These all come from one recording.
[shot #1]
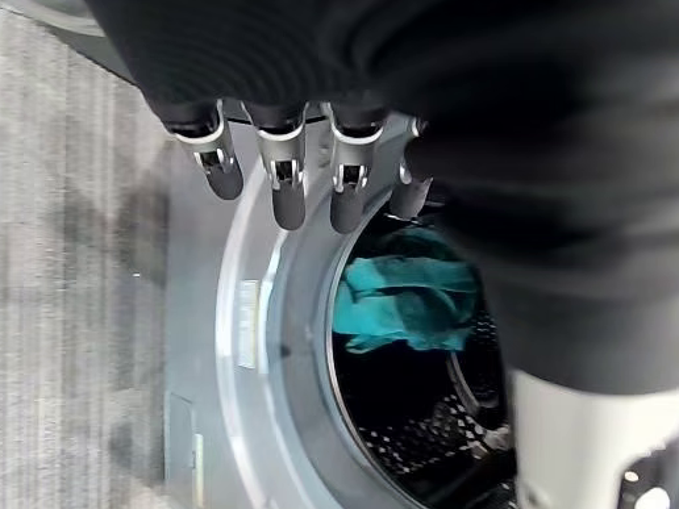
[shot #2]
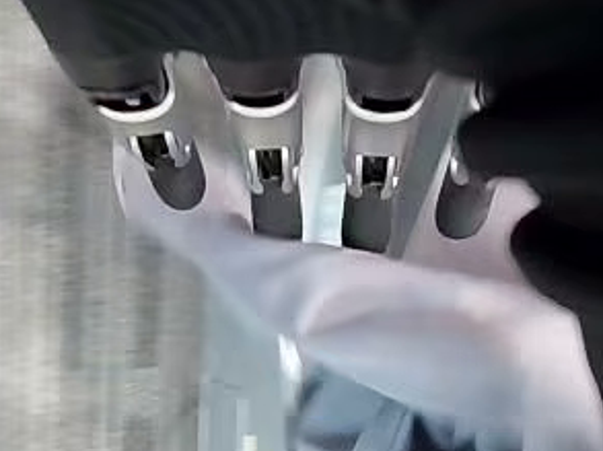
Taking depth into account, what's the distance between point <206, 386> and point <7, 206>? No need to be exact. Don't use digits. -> Two hundred ten millimetres.
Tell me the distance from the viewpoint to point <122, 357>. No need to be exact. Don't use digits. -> Five hundred sixty-six millimetres.
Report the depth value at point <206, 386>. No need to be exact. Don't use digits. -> Five hundred twenty-nine millimetres.
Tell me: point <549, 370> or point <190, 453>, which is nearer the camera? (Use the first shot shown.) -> Point <549, 370>.
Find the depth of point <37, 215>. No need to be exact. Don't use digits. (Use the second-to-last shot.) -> Four hundred seventy-four millimetres.
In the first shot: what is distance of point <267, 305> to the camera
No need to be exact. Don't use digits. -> Three hundred eighty-six millimetres.
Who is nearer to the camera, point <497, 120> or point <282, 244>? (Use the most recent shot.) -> Point <497, 120>.
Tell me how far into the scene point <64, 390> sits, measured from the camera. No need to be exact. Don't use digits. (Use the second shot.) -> Five hundred forty-five millimetres.
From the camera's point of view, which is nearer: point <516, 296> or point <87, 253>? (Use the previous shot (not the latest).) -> Point <516, 296>.
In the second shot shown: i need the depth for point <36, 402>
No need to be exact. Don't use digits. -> Five hundred thirty-six millimetres.
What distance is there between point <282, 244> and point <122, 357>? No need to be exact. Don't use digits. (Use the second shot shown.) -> Four hundred forty-one millimetres.
